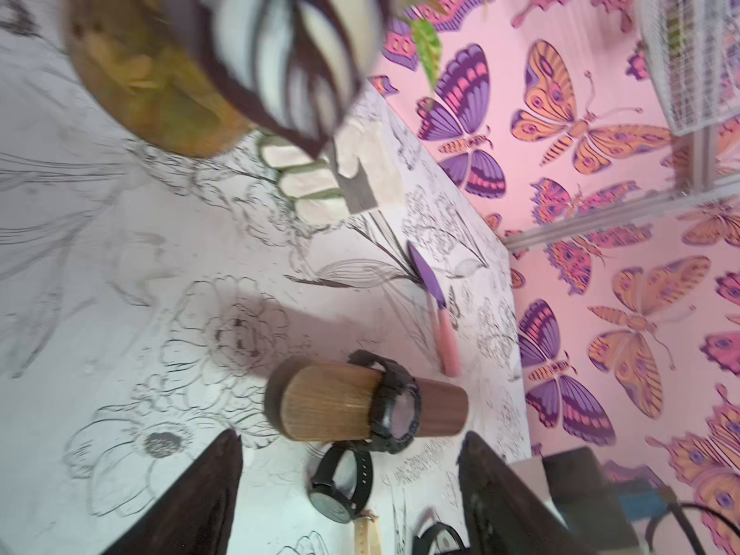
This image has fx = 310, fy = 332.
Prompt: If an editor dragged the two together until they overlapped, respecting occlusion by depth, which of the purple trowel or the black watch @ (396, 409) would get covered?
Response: the purple trowel

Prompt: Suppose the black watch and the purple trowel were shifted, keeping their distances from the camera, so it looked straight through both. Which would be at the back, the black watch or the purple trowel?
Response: the purple trowel

